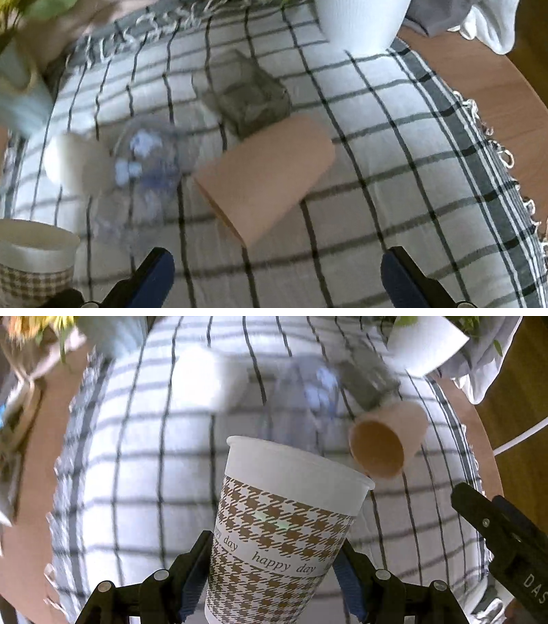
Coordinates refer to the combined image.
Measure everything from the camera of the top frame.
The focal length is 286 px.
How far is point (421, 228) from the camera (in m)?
0.234
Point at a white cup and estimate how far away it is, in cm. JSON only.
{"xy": [76, 164], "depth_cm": 24.7}
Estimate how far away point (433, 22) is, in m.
0.347
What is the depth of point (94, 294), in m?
0.232
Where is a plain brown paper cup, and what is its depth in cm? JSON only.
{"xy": [269, 173], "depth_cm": 20.9}
